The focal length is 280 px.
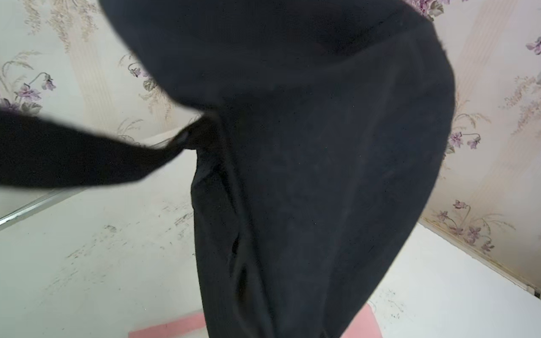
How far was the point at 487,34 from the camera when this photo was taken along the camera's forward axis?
14.62 inches

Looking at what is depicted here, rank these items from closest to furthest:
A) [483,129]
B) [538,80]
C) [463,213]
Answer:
1. [538,80]
2. [483,129]
3. [463,213]

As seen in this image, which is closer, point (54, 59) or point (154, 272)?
point (154, 272)

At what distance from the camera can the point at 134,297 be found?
37.4cm

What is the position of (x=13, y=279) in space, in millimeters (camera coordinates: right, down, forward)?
(-312, 126, 385)

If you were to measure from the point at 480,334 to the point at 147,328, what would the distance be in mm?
414

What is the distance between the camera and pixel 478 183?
0.463m

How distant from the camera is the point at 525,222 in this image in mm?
438

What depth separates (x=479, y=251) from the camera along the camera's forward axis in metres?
0.510

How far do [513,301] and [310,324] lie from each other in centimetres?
48.1

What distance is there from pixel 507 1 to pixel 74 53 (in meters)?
0.609

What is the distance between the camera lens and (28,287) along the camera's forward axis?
377 millimetres

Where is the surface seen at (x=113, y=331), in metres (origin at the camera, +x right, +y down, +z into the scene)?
(-0.175, 0.171, 0.346)

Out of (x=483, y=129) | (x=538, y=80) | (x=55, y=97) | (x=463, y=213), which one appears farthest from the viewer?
(x=463, y=213)

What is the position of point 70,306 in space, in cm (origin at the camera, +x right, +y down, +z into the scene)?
(-23.2, 15.1, 36.4)

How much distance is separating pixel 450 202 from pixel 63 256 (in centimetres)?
62.2

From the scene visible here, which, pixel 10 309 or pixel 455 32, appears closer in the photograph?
pixel 10 309

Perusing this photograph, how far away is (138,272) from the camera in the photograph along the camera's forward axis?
1.301 ft

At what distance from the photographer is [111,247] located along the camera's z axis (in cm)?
42.2

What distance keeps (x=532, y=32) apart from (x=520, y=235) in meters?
0.305

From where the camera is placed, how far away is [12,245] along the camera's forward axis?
41.7 centimetres

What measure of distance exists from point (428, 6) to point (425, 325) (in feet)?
1.396

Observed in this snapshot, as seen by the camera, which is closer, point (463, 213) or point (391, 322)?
point (391, 322)
